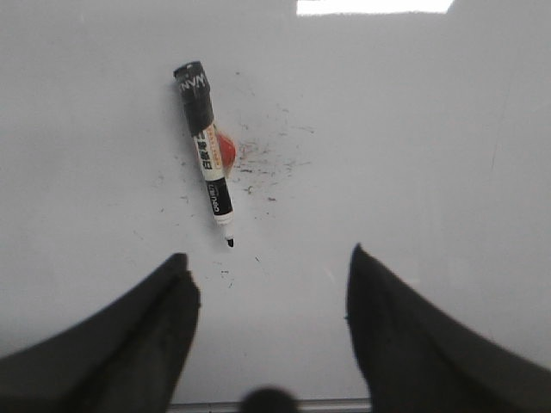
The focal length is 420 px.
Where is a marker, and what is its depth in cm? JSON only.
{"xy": [190, 77], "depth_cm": 27.4}
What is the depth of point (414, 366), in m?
0.084
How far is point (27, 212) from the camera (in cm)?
33.6
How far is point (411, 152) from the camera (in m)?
0.323
